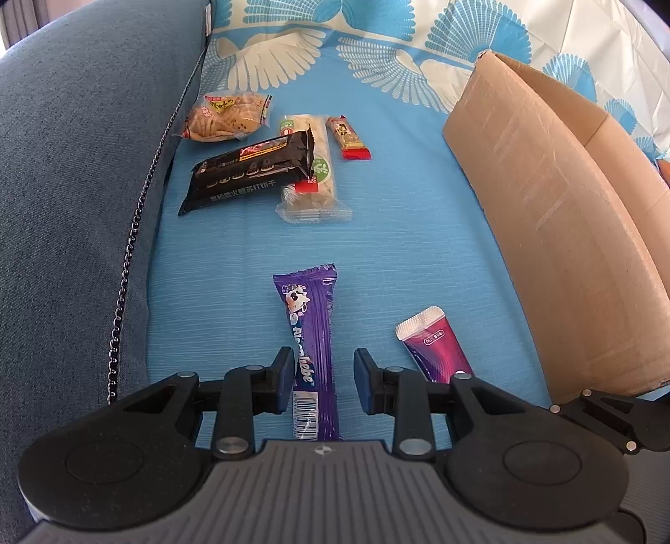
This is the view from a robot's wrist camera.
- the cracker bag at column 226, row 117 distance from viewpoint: 25 cm
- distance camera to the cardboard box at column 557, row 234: 19 cm
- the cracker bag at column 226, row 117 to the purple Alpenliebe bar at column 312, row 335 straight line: 22 cm
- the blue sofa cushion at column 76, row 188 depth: 11 cm
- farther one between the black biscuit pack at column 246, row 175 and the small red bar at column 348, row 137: the small red bar
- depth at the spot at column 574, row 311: 18 cm
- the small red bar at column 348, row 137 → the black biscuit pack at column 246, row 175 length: 12 cm
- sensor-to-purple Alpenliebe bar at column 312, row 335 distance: 16 cm
